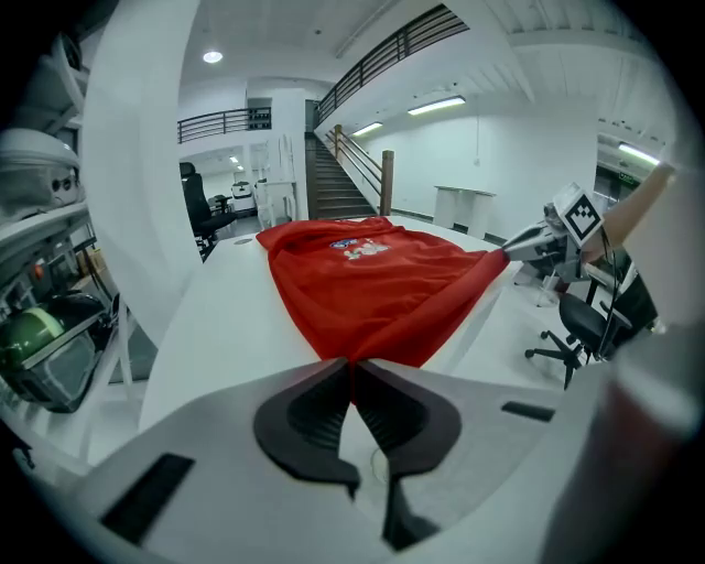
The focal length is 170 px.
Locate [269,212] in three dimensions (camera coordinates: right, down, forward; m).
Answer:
(-1.171, -0.972, 2.193)

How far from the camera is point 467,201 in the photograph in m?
2.530

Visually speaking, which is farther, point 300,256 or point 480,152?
point 480,152

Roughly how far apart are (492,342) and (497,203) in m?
3.330

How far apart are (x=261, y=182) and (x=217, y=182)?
212.3 cm

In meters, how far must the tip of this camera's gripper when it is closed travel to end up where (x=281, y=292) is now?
0.164

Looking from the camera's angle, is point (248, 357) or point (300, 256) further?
point (300, 256)

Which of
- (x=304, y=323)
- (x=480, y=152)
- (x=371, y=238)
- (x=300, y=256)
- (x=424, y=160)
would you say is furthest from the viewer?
(x=424, y=160)

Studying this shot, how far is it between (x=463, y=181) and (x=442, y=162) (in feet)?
2.134

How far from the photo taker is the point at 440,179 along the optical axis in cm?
295.9

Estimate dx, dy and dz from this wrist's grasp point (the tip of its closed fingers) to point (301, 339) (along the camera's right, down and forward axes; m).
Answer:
(-0.059, 0.011, 0.056)

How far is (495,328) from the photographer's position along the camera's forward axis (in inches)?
6.76

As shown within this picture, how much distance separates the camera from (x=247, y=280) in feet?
0.881

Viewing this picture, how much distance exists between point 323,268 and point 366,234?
209 mm

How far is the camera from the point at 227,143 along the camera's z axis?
3491 millimetres

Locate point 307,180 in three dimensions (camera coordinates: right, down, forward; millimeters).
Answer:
(-571, -1349, 2043)

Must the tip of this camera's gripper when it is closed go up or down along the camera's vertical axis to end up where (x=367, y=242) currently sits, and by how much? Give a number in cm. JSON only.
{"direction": "up", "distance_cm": 13.9}

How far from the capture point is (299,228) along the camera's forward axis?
36.5cm

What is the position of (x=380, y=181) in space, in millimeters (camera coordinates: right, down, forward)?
(556, -1758, 2718)

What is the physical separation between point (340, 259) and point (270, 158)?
4.192 m

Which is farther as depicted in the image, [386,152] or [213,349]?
[386,152]

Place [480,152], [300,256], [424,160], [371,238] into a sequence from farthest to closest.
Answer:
[424,160] > [480,152] > [371,238] > [300,256]

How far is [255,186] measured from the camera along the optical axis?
4.333 metres

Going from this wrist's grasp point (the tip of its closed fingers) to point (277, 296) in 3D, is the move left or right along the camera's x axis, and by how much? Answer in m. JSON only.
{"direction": "left", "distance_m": 0.113}

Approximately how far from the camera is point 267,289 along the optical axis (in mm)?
246

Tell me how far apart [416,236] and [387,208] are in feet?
9.090

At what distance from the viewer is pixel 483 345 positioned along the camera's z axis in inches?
6.07
